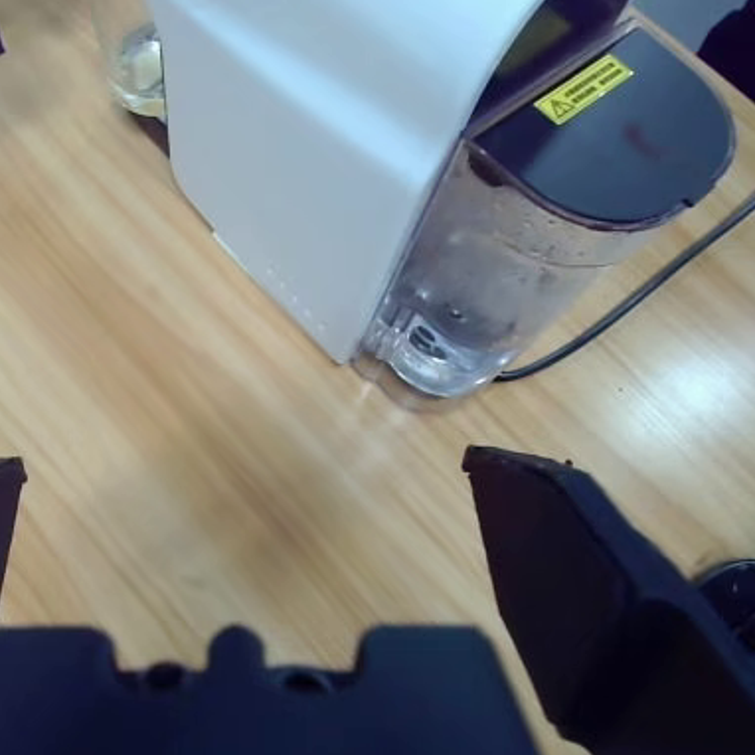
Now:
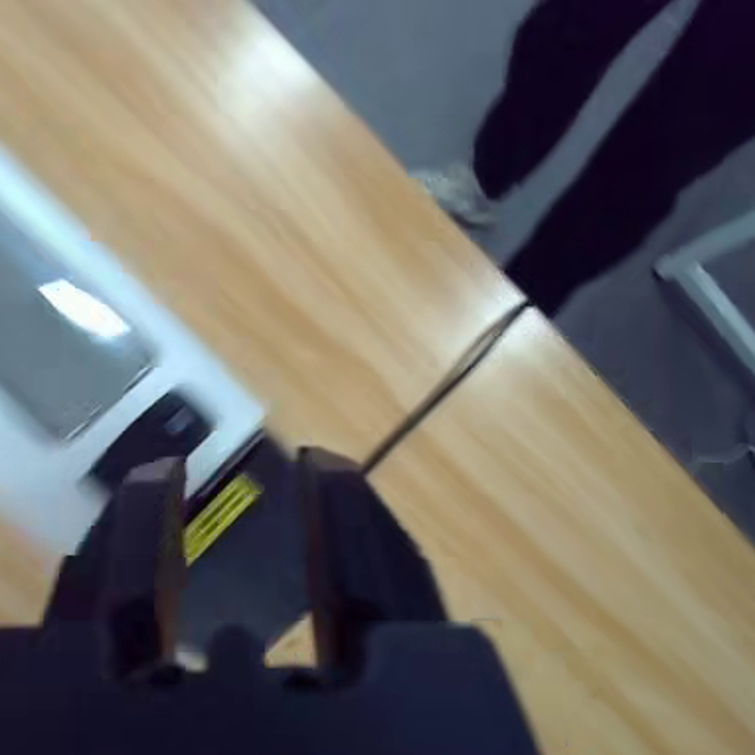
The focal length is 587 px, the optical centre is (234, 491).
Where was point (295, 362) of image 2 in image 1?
hidden
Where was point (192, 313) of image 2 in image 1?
hidden
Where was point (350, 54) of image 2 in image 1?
hidden
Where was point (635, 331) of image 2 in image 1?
out of view
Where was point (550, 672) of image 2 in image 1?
out of view
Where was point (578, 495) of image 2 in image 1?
out of view
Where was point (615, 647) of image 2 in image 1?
out of view
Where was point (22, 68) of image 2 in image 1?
out of view
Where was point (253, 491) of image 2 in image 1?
[625, 70]
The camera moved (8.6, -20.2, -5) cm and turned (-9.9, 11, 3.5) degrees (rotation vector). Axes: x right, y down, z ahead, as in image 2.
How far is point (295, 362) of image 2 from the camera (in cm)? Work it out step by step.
Match in image 1: hidden, so can't triangulate
Depth ≈ 44.8 cm
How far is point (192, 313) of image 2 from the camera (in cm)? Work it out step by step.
Match in image 1: hidden, so can't triangulate
Depth ≈ 43.3 cm
